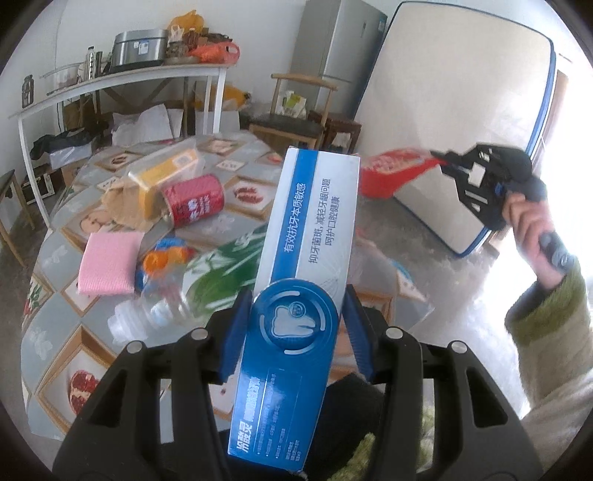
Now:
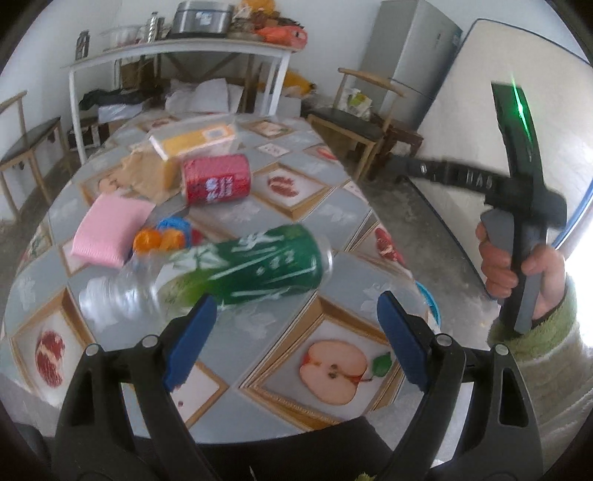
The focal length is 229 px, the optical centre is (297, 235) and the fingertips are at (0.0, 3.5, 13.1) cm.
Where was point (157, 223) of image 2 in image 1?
[154, 246]
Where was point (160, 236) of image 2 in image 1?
[165, 254]
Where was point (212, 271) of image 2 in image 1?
[223, 269]
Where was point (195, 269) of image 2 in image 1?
[209, 270]
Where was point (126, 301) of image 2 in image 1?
[154, 313]
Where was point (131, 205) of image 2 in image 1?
[124, 236]
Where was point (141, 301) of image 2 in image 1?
[171, 308]
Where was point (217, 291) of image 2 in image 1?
[231, 284]
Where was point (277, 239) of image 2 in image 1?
[264, 234]
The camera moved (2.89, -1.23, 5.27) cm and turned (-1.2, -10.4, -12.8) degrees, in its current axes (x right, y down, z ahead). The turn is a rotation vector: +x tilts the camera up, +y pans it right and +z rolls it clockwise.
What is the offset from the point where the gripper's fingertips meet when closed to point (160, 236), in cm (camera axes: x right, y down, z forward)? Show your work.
Same point in image 1: (165, 254)
Lens distortion: significant, but it mostly cancels in the depth
Corrected for the turn = (165, 254) rotated by (1.2, 10.4, 12.8) degrees = (215, 225)
Disparity in x = 215 − 160 = 55 px
Pixels from centre = 215 − 297 = -82 px
Depth = (focal length × move right − pixels from centre × move ahead) ÷ disparity = (229 × 2.89 − (-82) × 5.27) ÷ 55 = (661.81 − (-432.14)) ÷ 55 = 1093.95 ÷ 55 = 19.9 cm
Right of the camera ≈ -13.8 cm
Down from the camera ≈ 0.1 cm
From the fingertips = (right, down, depth) − fingertips = (-13.8, 0.1, 19.9) − (0.0, 3.5, 13.1) = (-13.8, -3.4, 6.8) cm
If I closed now, would that point be between the fingertips? no
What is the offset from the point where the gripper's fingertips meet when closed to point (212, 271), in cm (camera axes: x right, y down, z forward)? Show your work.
Same point in image 1: (223, 269)
Lens distortion: small
Corrected for the turn = (223, 269) rotated by (1.2, 10.4, 12.8) degrees = (262, 251)
Disparity in x = 262 − 212 = 50 px
Pixels from centre = 262 − 297 = -35 px
Depth = (focal length × move right − pixels from centre × move ahead) ÷ disparity = (229 × 2.89 − (-35) × 5.27) ÷ 50 = (661.81 − (-184.45)) ÷ 50 = 846.26 ÷ 50 = 16.9 cm
Right of the camera ≈ -6.7 cm
Down from the camera ≈ 2.9 cm
From the fingertips = (right, down, depth) − fingertips = (-6.7, 2.9, 16.9) − (0.0, 3.5, 13.1) = (-6.7, -0.6, 3.8) cm
If I closed now, would that point be between the fingertips? no
